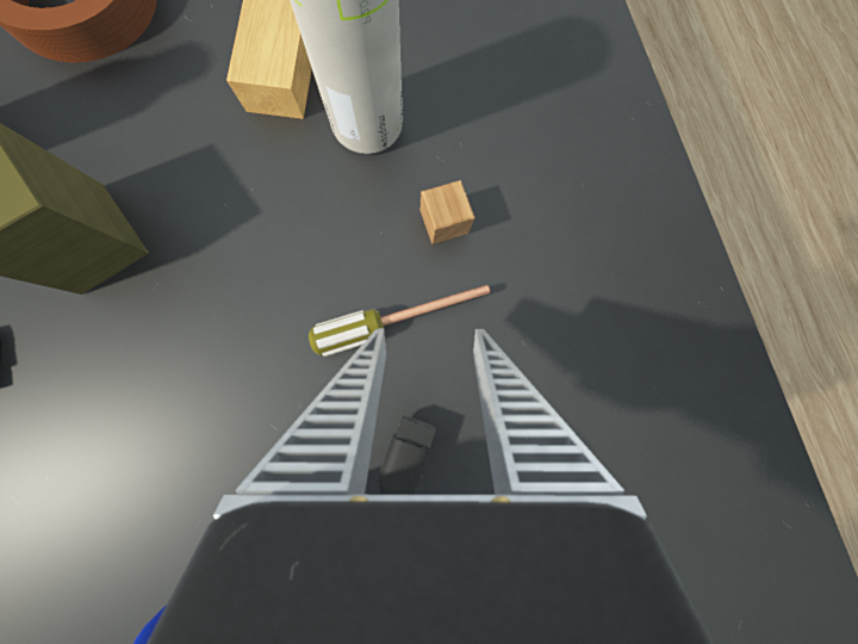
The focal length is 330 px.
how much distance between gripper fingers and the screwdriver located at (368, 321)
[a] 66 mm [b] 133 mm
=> a
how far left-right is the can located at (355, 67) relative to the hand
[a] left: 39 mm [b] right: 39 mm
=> a
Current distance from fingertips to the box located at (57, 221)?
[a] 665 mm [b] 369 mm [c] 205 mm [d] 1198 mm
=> c
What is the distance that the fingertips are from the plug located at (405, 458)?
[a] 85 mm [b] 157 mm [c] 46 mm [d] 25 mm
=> a
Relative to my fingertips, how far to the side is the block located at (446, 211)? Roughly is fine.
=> Right: 11 mm
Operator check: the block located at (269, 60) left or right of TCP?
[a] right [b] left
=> b
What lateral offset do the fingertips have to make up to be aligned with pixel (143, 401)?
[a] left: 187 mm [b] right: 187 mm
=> a
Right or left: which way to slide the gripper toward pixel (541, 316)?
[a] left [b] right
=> b
